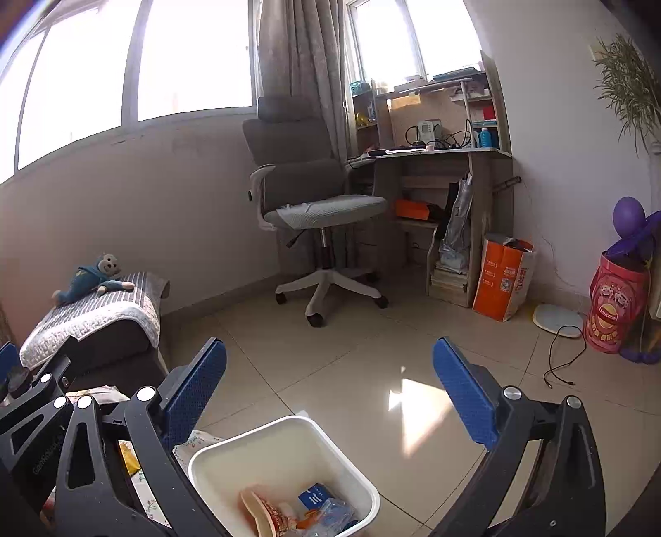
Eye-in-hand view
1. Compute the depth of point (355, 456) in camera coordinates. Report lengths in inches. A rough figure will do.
Measured from the camera, point (355, 456) is 19 inches away.
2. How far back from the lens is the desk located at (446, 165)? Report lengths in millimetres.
Along the camera's viewing axis, the desk located at (446, 165) is 1192 millimetres out.
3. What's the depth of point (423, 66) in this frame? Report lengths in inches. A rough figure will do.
Point (423, 66) is at a depth of 45 inches.
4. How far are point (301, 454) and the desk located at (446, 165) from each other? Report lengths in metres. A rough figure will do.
The vector from point (301, 454) to the desk located at (446, 165) has a length of 1.39 metres.
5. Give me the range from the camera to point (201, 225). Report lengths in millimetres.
The camera sees point (201, 225) at a depth of 1164 millimetres.
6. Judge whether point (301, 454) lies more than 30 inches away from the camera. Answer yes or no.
no
